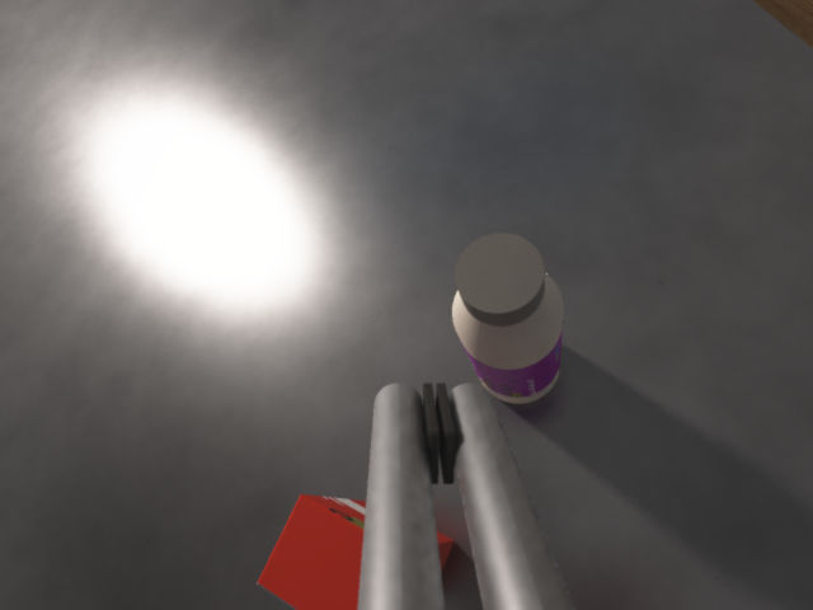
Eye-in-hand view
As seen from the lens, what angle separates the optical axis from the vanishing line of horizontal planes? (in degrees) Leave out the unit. 64
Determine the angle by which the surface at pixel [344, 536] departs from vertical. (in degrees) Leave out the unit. 90
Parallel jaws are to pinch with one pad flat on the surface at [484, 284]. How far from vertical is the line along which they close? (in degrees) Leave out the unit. 0
